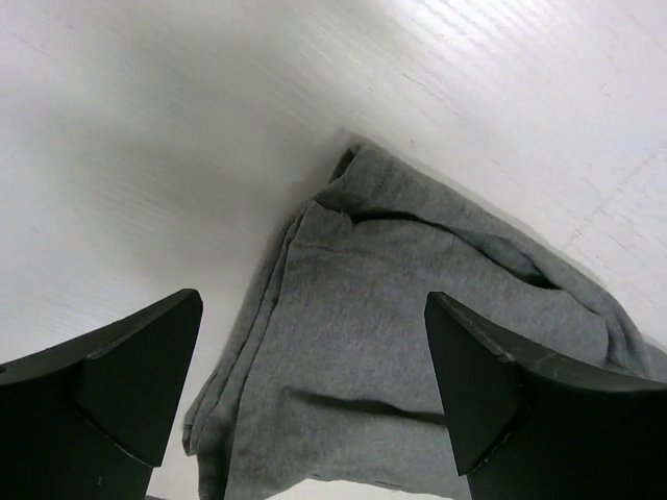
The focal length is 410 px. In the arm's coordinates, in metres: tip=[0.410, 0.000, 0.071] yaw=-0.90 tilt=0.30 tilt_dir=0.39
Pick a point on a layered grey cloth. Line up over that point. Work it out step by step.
Layered grey cloth: pixel (386, 344)
Where the gripper would land: (307, 224)
Gap right in the image ≈ 0.044 m
Gap up in the image ≈ -0.083 m
Image right, in the arm's axes = (cos(yaw), sin(yaw)) = (cos(-0.90), sin(-0.90)) = (0.622, -0.783)
Image up, in the arm's axes = (-sin(yaw), cos(yaw)) = (0.783, 0.622)
Move = gap right * image right + gap up * image up = 0.044 * (0.622, -0.783) + (-0.083) * (0.783, 0.622) = (-0.038, -0.086) m
Target = tip + move = (0.410, 0.000) + (-0.038, -0.086) = (0.372, -0.086) m
Length of the move = sqrt((-0.038)^2 + (-0.086)^2) = 0.094 m
Lined up already (within 0.02 m)? 0.094 >= 0.02, so no
